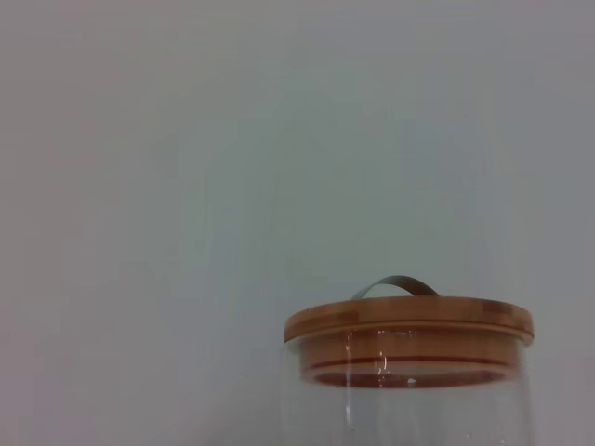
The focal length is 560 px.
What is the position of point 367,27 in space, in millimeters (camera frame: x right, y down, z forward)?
(79, -204, 584)

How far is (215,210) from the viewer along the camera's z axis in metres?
0.488

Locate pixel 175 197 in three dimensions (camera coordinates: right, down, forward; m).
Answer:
(-0.099, -0.025, 0.487)

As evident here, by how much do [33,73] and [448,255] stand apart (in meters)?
0.404

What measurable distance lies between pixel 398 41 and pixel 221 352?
360 millimetres

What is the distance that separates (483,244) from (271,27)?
29.4 centimetres

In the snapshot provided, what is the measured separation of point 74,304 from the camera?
0.441m

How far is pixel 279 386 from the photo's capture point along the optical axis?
17.30 inches

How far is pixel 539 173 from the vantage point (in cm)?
55.6

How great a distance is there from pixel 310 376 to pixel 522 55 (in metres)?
0.445

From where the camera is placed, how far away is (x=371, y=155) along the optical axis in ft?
1.749

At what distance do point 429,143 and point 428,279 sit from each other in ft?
0.449

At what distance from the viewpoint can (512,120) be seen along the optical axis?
570 millimetres

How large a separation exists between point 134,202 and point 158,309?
0.096m

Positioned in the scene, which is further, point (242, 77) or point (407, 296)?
point (242, 77)

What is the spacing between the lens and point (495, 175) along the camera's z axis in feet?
1.793

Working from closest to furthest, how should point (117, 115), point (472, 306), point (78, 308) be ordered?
1. point (472, 306)
2. point (78, 308)
3. point (117, 115)

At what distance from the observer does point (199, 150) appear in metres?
0.508

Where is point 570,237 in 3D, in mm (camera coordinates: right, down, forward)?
(263, 11, 539)

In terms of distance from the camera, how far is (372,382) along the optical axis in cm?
31.9

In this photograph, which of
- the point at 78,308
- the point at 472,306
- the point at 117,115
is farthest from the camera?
the point at 117,115

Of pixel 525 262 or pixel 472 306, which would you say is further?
pixel 525 262
